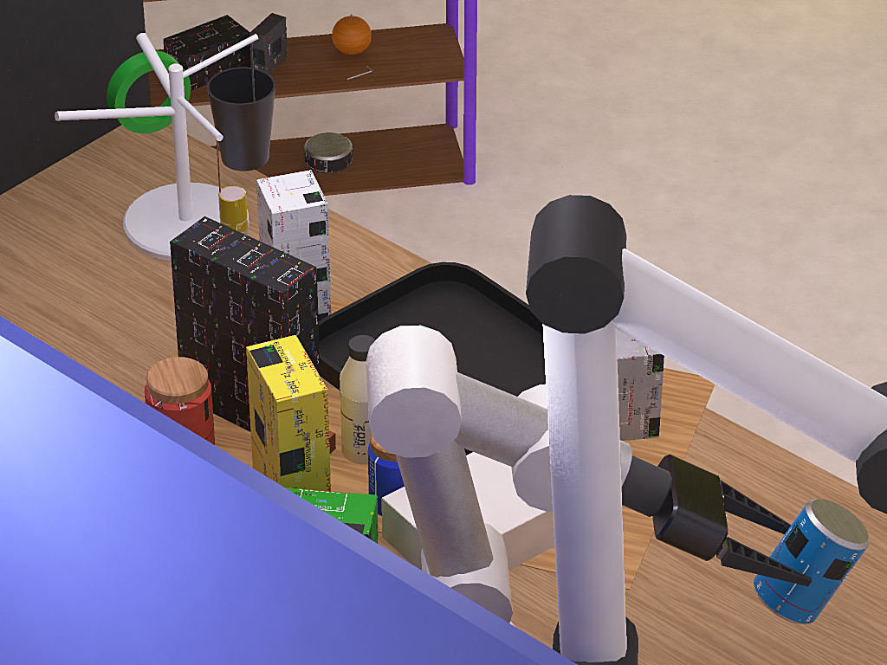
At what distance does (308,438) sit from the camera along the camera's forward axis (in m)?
2.980

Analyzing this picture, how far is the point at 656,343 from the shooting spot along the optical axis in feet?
7.895

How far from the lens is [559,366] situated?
2443mm

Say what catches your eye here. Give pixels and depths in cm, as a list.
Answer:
- battery (234,209): 332.0 cm
- can (814,556): 276.4 cm

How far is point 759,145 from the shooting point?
501.0 centimetres

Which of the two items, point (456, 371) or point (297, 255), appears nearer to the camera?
point (456, 371)

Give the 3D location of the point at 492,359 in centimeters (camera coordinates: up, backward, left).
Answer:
(-3.2, -326.0, -5.7)

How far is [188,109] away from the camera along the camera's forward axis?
3.324m

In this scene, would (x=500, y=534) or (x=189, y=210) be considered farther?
(x=189, y=210)

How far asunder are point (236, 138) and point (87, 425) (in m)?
0.972

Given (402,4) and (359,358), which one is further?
(402,4)

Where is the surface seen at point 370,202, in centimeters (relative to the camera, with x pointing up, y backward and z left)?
(22.7, -487.1, 12.7)

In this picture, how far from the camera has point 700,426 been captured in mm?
3172

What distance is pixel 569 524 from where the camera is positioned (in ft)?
8.381

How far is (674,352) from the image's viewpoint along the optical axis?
7.905ft

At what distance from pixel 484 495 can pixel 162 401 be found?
37.1cm

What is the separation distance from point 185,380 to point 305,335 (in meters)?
0.140

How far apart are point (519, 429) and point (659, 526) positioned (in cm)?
17.9
